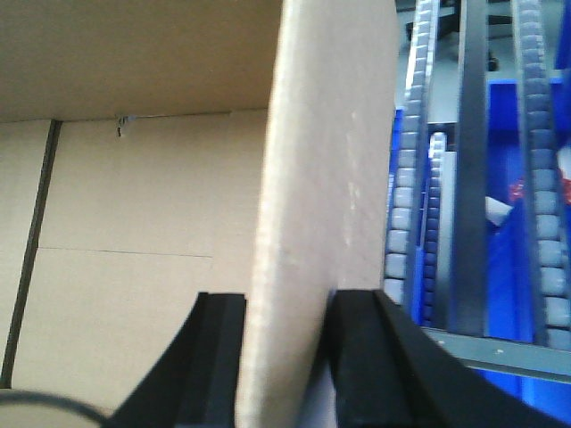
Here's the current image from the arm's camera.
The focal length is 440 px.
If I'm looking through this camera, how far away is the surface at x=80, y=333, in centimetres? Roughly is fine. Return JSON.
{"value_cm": 38}
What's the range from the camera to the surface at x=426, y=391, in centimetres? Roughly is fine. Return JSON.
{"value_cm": 7}
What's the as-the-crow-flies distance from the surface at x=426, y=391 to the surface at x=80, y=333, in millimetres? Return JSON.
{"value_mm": 380}
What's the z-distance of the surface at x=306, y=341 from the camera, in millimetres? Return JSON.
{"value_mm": 99}
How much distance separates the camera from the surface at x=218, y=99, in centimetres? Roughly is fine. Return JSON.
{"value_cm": 36}
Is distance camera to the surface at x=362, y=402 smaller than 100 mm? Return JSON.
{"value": true}
